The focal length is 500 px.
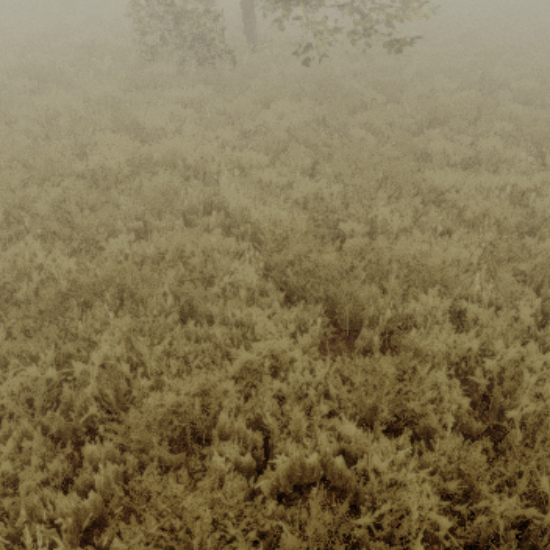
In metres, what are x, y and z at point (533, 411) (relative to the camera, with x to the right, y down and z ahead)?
(2.08, 1.08, 4.01)

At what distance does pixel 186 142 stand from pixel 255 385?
14.5 feet

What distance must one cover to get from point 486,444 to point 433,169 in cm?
526

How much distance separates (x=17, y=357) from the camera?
13.5 ft

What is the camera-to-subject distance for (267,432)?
4.05 meters

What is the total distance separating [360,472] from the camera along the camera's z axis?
3.62 m

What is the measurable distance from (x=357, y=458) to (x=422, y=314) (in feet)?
5.39

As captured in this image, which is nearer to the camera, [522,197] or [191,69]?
[522,197]

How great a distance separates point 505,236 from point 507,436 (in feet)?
9.56

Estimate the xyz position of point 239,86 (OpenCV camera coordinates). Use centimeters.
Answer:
(-78, -432, 1117)

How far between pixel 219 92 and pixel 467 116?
17.0ft

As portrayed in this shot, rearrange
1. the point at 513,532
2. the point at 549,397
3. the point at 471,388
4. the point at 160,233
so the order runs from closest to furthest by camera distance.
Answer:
the point at 513,532 → the point at 549,397 → the point at 471,388 → the point at 160,233

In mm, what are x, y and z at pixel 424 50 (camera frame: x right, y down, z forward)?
(4534, -6810, 14578)

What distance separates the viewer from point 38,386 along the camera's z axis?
150 inches

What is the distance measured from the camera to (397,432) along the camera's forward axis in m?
4.13

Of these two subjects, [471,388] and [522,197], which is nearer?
[471,388]

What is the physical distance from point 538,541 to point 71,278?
423cm

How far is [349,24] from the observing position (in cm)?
1728

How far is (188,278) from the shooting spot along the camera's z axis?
5.18m

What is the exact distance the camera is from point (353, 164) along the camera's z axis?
759cm

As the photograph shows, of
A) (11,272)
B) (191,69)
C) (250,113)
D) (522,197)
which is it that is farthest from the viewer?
(191,69)

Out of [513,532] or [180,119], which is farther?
[180,119]

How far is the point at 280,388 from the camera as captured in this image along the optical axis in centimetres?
402
